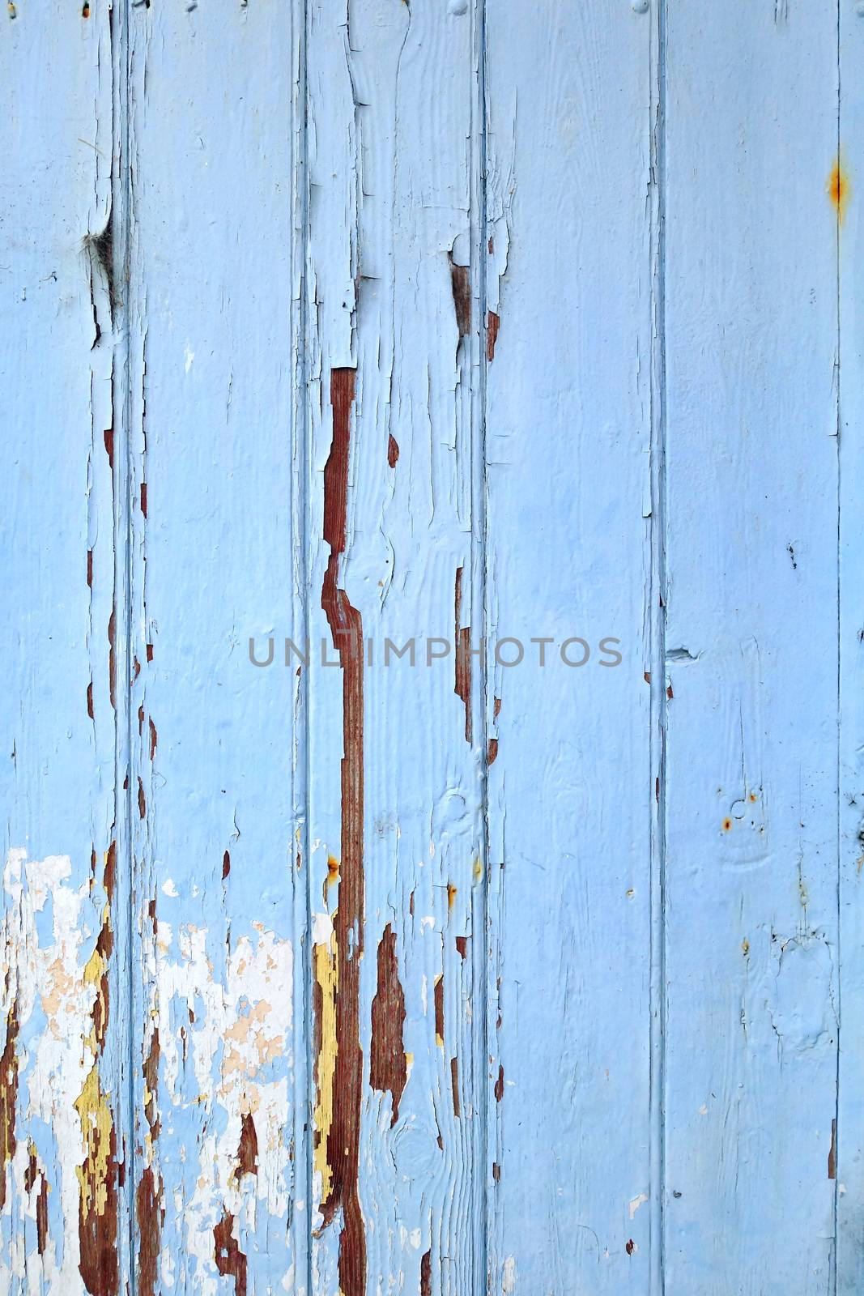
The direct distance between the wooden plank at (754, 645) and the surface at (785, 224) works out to 23.5 cm.
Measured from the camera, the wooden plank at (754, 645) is 73.7 cm away.
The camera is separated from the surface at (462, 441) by 73.2 cm.
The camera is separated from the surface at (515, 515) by 73.4 cm.
